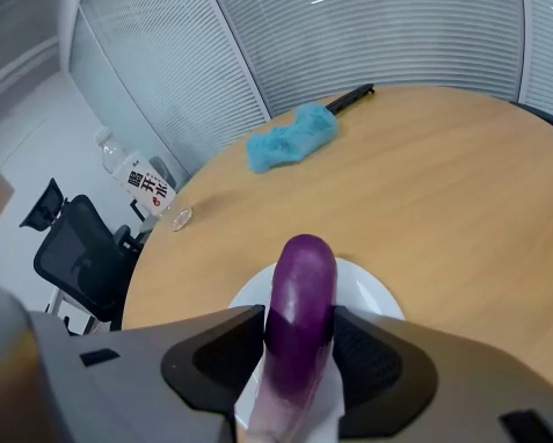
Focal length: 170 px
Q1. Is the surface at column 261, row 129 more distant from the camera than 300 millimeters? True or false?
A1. True.

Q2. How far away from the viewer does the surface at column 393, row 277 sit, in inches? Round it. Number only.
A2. 5

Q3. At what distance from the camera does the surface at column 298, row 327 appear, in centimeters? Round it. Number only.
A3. 9

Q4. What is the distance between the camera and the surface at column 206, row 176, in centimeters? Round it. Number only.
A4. 47

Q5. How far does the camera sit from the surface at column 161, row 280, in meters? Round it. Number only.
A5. 0.27

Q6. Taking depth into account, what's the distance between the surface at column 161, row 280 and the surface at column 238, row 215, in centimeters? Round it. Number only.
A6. 17

